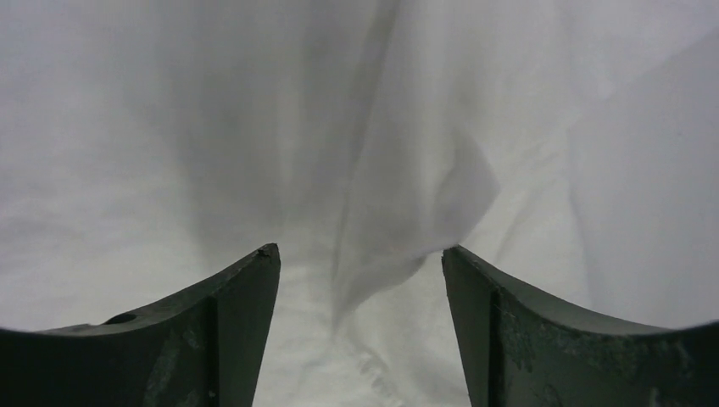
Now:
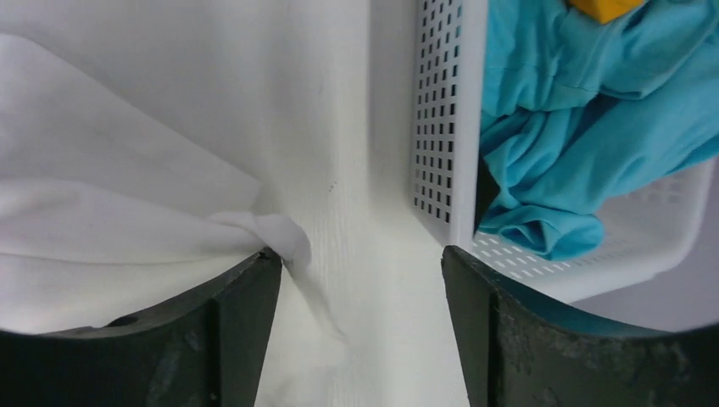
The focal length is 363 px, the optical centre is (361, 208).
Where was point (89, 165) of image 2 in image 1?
out of view
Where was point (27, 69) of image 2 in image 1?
out of view
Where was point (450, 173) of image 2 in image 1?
out of view
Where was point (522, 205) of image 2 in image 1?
out of view
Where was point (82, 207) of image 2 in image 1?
out of view
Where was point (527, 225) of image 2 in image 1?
out of view
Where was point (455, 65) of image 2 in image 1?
out of view
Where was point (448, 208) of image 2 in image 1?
out of view
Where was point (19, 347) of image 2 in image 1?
on the gripper
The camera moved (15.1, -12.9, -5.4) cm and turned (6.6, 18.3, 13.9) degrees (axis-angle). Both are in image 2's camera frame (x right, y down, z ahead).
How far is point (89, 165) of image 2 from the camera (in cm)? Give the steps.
Match in image 1: out of view, so can't triangulate
Depth by eye ≈ 20.2 cm
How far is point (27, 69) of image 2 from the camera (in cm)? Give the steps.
Match in image 1: out of view, so can't triangulate
Depth by eye ≈ 18.3 cm
